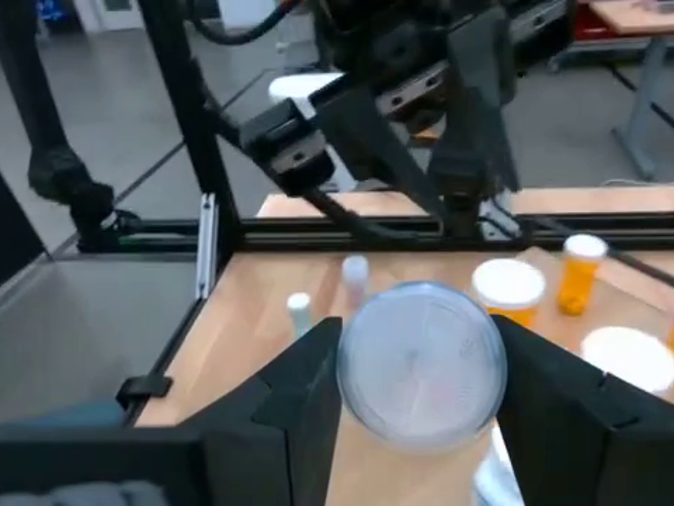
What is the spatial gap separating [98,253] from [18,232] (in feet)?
5.968

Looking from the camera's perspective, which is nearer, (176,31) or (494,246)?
(176,31)

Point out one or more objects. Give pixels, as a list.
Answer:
- clear bottle (423,350)

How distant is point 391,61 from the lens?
223mm

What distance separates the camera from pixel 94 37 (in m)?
5.447

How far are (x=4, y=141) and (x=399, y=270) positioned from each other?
3.551 metres

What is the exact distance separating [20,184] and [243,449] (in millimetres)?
3239

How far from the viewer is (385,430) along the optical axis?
0.085 metres

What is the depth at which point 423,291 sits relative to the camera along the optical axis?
0.090 metres

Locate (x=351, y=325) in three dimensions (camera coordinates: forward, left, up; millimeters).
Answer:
(91, -3, -15)

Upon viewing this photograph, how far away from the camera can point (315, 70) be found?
2519 millimetres

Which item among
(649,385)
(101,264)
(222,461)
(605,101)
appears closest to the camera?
(222,461)

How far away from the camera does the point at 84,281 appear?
7.298 ft

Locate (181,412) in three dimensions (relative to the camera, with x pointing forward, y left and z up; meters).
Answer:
(0.504, 0.168, -0.174)

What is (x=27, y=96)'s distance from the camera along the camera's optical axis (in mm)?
647

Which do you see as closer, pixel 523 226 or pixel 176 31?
pixel 176 31

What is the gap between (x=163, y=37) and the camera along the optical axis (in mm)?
554

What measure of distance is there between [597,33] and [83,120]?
14.340 ft
